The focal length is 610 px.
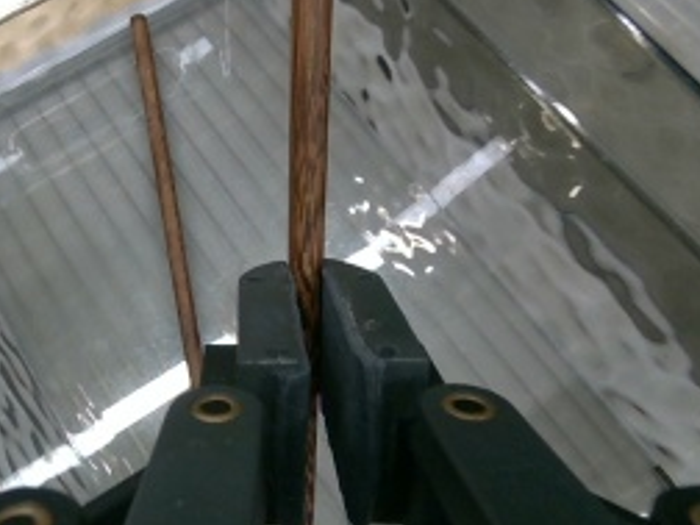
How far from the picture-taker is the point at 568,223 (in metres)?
0.169

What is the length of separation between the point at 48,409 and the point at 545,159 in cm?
16.2

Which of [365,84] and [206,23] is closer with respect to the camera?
[365,84]

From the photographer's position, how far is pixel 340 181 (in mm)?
221

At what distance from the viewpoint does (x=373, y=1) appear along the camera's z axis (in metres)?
0.184

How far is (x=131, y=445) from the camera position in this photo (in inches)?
7.09

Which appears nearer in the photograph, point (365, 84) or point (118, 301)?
point (118, 301)

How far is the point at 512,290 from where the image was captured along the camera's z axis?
0.213m

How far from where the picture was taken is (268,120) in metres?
0.227

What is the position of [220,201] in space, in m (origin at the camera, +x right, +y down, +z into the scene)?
(-0.047, -0.022, 0.213)

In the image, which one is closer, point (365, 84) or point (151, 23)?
point (365, 84)

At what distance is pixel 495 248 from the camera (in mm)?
206

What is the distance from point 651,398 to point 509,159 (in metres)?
0.079

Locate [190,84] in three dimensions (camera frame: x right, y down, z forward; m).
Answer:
(-0.062, -0.069, 0.228)

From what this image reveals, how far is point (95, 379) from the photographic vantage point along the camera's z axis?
18.5 centimetres

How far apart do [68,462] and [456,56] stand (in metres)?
0.164

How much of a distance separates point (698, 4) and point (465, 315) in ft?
0.570

